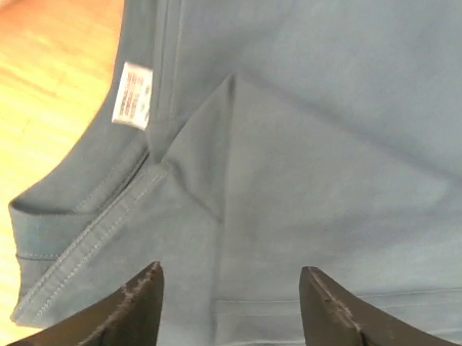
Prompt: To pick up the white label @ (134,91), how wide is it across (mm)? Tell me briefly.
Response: Approximately 15 millimeters.

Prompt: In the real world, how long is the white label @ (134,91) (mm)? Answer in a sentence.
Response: I'd guess 28 millimeters.

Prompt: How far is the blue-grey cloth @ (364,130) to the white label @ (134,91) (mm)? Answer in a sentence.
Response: They're about 115 millimeters apart.

